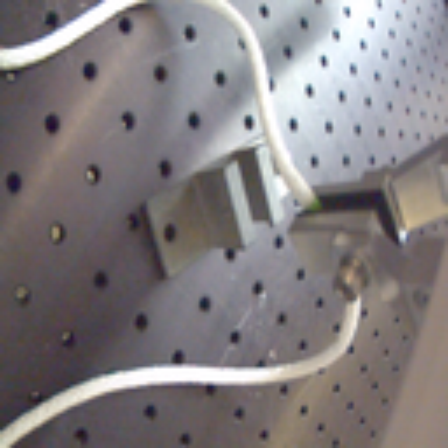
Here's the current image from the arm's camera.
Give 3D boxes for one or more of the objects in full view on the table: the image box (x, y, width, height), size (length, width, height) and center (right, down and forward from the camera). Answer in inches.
silver metal bracket: [147, 147, 137, 129]; [2.1, 1.2, 1.1]; [-0.2, -0.2, 6.6] in

